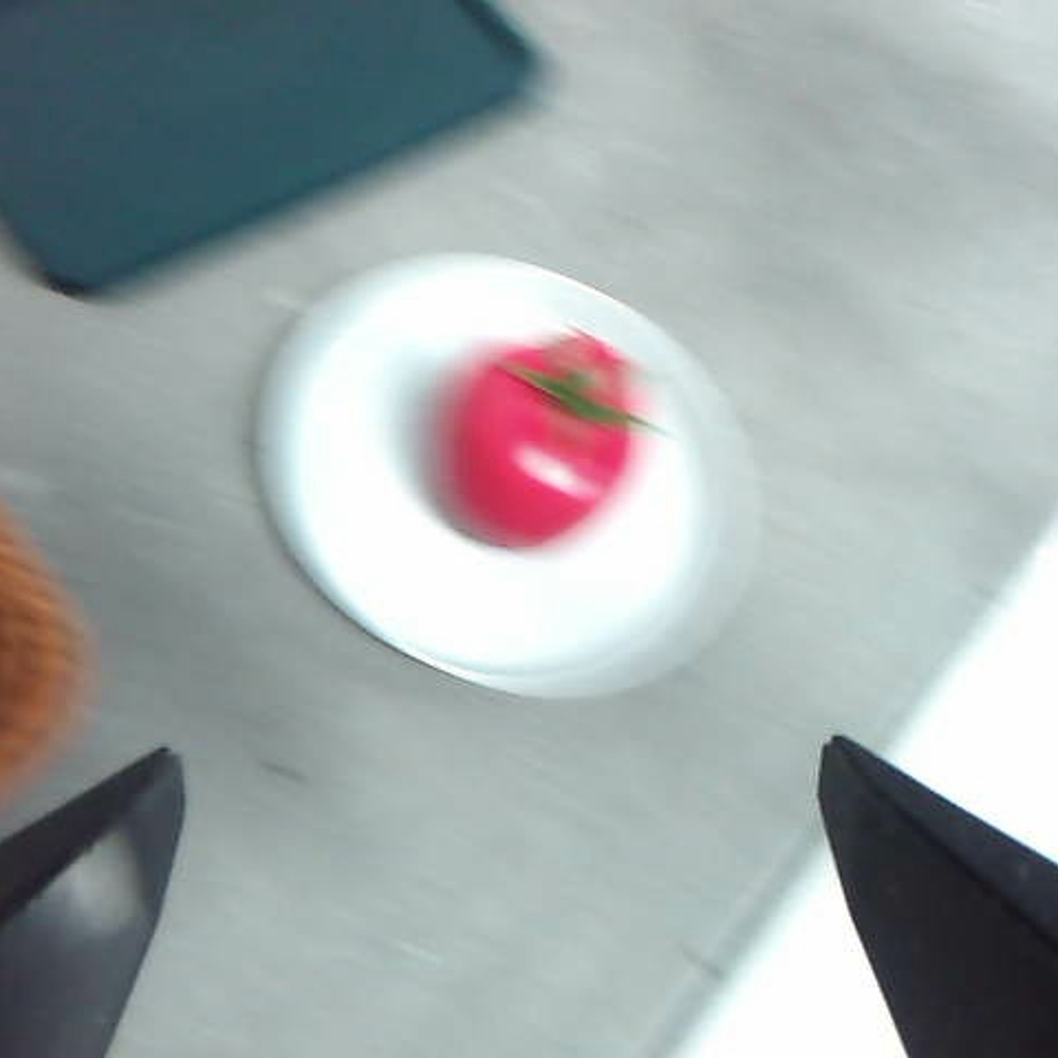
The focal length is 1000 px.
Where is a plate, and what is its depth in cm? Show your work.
Location: (594, 611)
Opposite edges: (270, 373), (746, 577)
Size in the image = √((746 − 270)² + (577 − 373)²) = 518 px
Actual size ≈ 21.0 cm
Distance from the camera = focal length × actual size ÷ size in the image = 1000 × 21.0 ÷ 518 = 40.5 cm
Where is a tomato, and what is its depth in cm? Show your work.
Location: (541, 417)
Opposite edges: (442, 462), (639, 421)
Size in the image = √((639 − 442)² + (462 − 421)²) = 201 px
Actual size ≈ 7.4 cm
Distance from the camera = focal length × actual size ÷ size in the image = 1000 × 7.4 ÷ 201 = 36.8 cm
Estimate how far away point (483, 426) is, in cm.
34.3
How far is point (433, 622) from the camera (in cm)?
36.3
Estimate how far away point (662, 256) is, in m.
0.479
